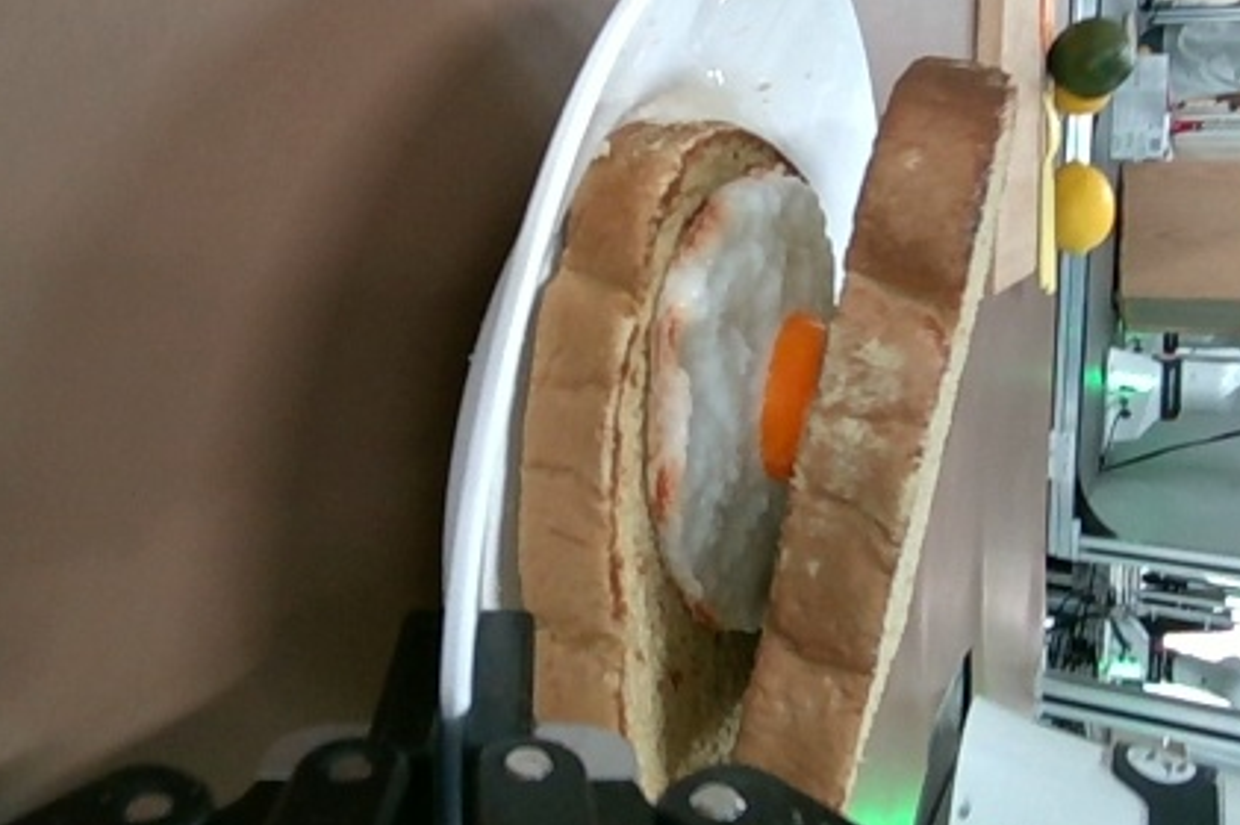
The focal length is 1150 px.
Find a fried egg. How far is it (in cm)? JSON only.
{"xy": [720, 411], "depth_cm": 20.1}
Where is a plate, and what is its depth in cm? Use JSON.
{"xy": [734, 27], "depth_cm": 22.6}
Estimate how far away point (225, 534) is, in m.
0.153
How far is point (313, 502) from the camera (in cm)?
16.9
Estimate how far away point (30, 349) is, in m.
0.126
